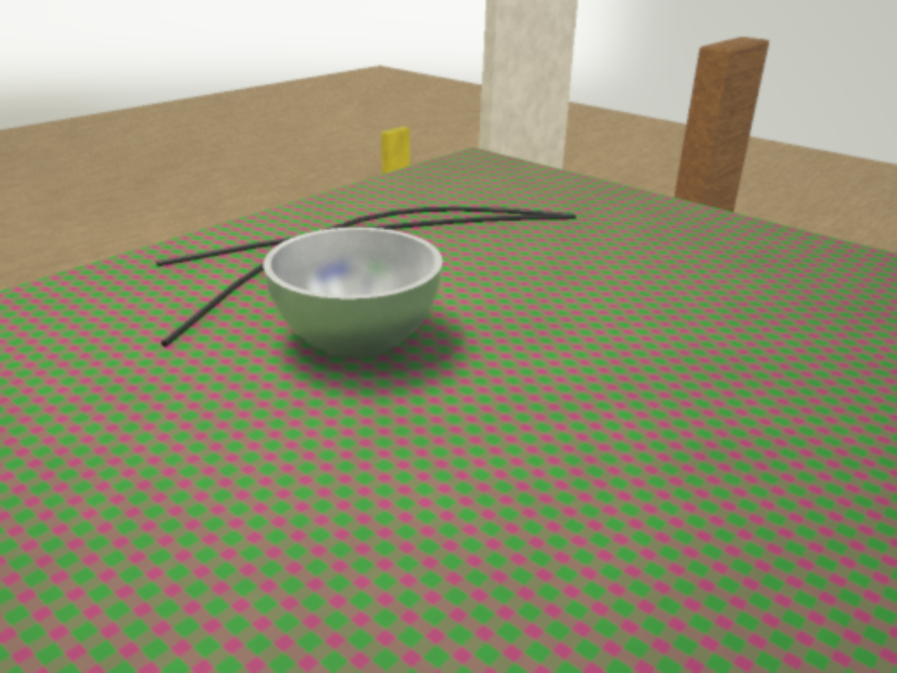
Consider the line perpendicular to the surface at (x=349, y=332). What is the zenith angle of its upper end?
about 69 degrees

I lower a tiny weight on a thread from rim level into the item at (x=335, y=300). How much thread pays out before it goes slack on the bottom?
about 6.0 cm

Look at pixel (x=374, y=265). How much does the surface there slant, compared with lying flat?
about 70 degrees

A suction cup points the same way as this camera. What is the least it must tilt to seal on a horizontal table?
about 61 degrees

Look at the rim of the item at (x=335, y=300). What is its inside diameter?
about 11.3 cm

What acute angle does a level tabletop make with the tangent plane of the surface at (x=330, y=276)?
about 63 degrees

